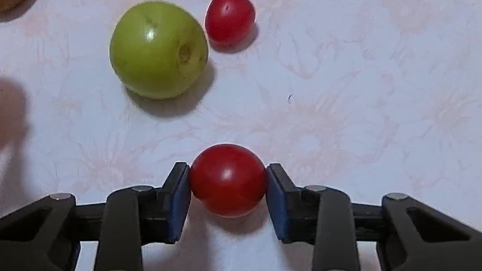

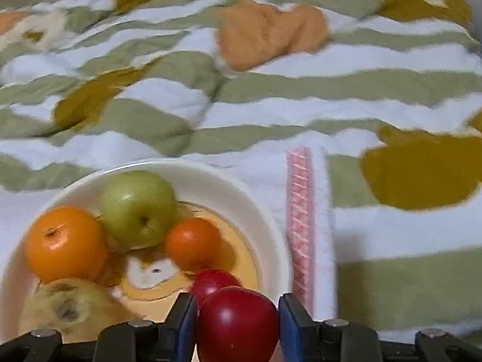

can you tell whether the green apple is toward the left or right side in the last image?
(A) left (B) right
(A) left
